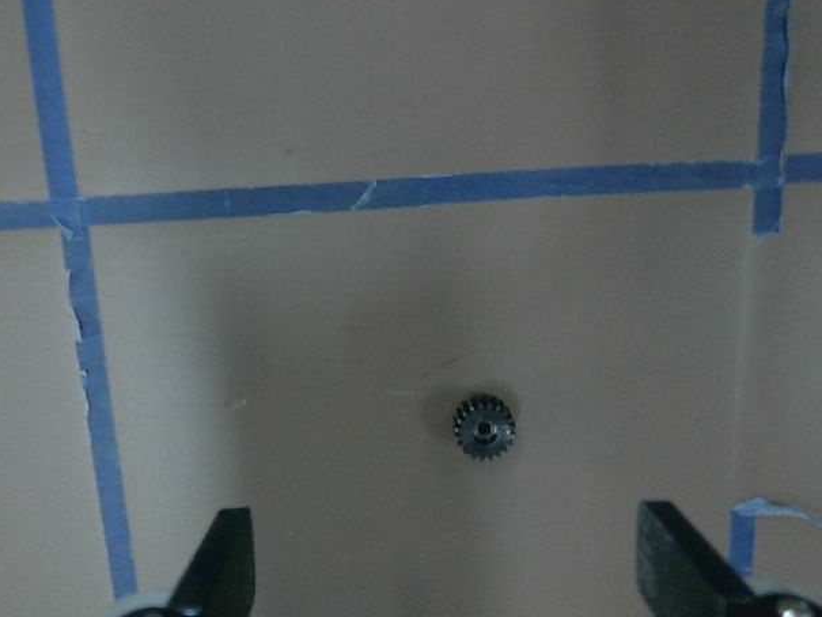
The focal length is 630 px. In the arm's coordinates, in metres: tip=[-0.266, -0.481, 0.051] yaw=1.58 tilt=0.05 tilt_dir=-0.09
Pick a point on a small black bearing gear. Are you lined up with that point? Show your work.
Small black bearing gear: pixel (485, 426)
Spot straight below the gripper: (426, 414)
Gap right in the picture ≈ 0.021 m
Gap up in the picture ≈ -0.002 m
Picture right, in the arm's axes = (cos(yaw), sin(yaw)) = (cos(1.58), sin(1.58)) = (-0.009, 1.000)
Picture up, in the arm's axes = (-sin(yaw), cos(yaw)) = (-1.000, -0.009)
Move = gap right × picture right + gap up × picture up = 0.021 × (-0.009, 1.000) + (-0.002) × (-1.000, -0.009) = (0.002, 0.021) m
Goal = tip + move = (-0.266, -0.481) + (0.002, 0.021) = (-0.264, -0.460) m
Distance to move = √(0.002² + 0.021²) = 0.021 m
Lined up (within 0.02 m)? 0.021 ≥ 0.02, so no
